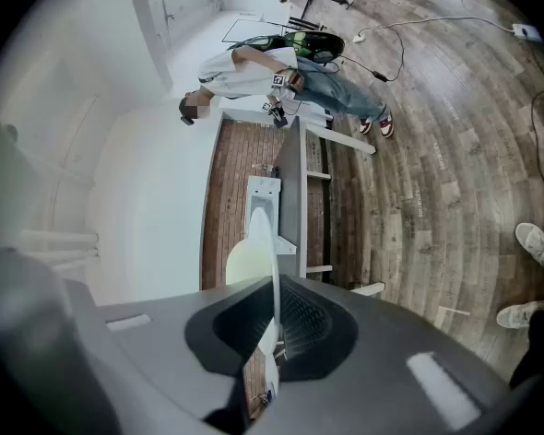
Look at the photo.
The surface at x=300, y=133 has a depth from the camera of 30.2 in.
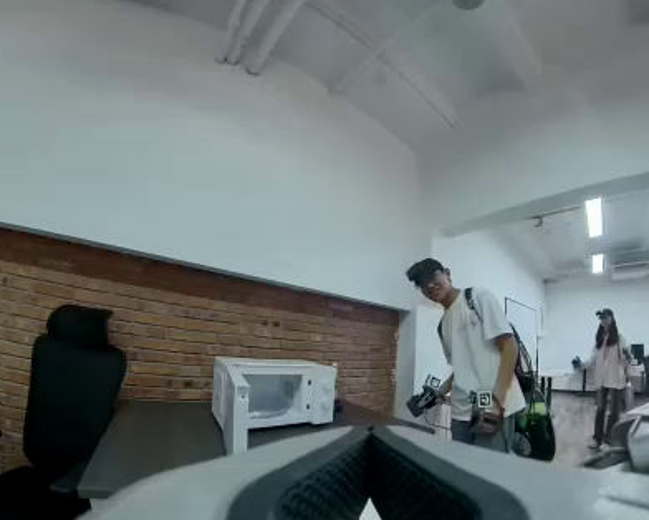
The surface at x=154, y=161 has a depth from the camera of 46.9 in.
